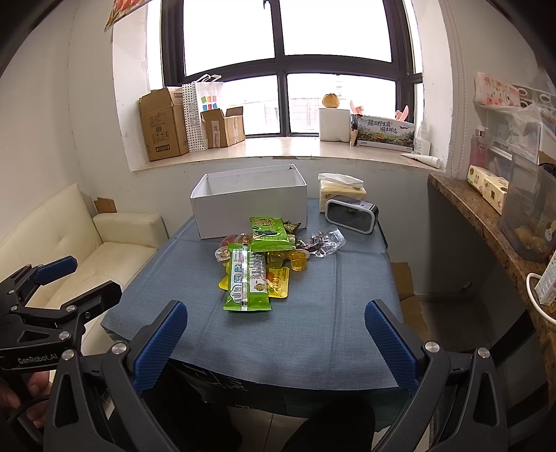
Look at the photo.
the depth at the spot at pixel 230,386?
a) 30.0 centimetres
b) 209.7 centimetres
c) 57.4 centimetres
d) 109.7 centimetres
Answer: a
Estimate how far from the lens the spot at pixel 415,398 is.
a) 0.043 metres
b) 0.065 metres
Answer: a
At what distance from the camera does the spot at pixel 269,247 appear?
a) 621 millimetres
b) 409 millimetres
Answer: b
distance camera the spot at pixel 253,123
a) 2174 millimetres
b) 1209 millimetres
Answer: b
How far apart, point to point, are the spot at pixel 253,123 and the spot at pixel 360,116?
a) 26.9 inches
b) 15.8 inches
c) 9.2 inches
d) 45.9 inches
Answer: a
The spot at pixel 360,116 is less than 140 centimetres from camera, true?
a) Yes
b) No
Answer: a
